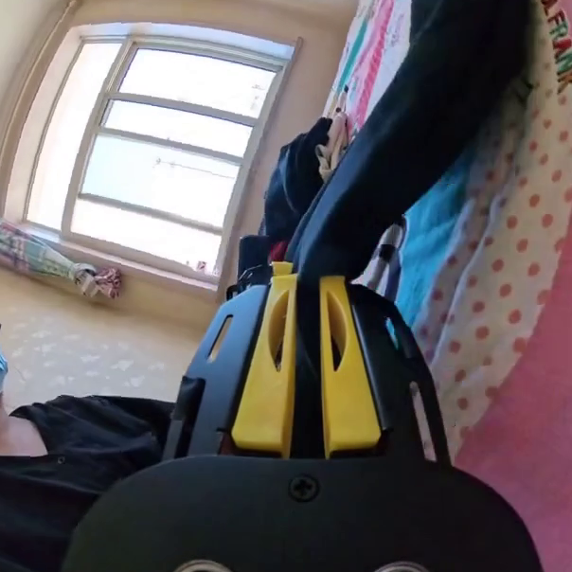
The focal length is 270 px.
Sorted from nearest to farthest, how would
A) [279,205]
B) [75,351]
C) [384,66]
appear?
[384,66], [279,205], [75,351]

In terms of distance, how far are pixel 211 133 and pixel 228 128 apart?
123 millimetres

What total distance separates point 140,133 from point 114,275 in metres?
1.027

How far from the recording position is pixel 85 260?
1588 mm

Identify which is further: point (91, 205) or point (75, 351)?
point (91, 205)

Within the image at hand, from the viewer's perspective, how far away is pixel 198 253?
1825mm

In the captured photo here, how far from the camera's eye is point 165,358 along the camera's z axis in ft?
4.496

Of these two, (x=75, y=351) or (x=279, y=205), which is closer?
(x=279, y=205)

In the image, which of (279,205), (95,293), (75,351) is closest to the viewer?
(279,205)

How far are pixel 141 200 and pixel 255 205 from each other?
2.804 ft

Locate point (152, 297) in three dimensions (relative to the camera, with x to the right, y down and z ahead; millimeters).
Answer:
(-904, 80, 1698)

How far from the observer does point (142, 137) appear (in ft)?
5.227

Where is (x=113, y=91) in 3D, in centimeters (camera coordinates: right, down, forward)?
(-133.8, -146.6, 146.9)

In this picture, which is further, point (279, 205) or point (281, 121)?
point (281, 121)

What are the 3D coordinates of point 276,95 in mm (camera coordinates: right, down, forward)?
(-75, -1188, 1428)

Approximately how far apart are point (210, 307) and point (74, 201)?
1370 millimetres

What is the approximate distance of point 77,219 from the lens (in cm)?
167.4

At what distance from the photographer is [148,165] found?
166.0 cm

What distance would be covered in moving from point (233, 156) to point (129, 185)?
2.593 ft

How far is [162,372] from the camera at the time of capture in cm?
125.1

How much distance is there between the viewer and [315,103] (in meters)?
1.463

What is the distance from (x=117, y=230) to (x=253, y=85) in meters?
1.427

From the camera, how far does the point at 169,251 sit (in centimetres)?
179.9
